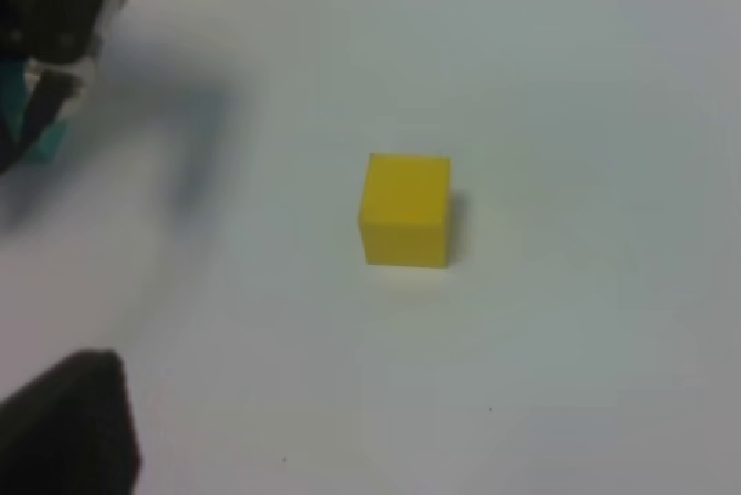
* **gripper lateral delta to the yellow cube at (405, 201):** 1.2 cm left
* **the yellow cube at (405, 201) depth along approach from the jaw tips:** 25.0 cm
